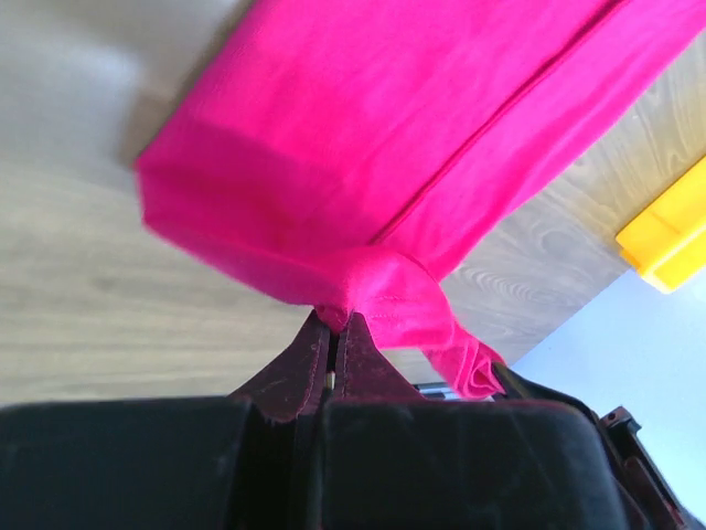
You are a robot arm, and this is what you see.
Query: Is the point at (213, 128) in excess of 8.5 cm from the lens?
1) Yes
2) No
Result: 1
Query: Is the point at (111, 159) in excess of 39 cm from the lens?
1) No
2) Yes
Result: 1
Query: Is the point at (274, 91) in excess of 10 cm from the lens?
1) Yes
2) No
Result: 1
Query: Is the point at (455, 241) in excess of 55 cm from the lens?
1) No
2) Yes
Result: 1
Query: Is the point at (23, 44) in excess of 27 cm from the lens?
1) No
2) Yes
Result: 1
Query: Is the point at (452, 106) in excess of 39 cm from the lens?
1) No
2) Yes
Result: 1
